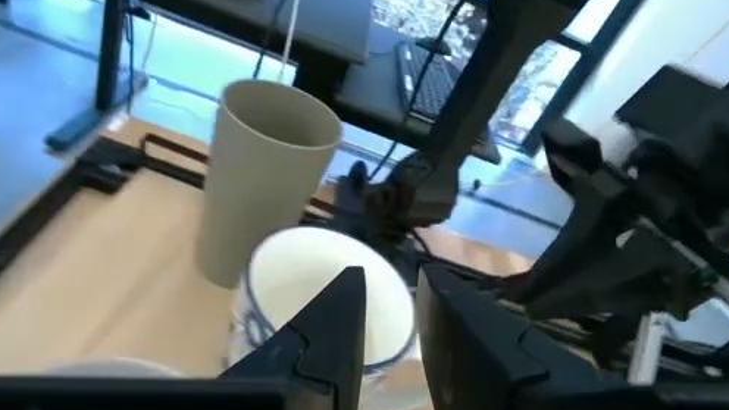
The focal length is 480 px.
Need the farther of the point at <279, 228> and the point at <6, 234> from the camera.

the point at <6, 234>

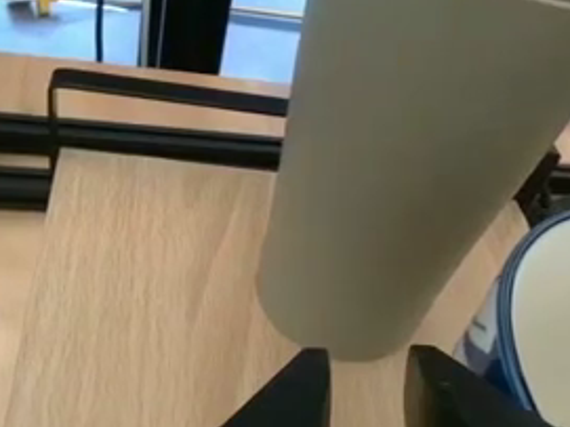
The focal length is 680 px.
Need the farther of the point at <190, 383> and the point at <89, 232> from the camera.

the point at <89, 232>

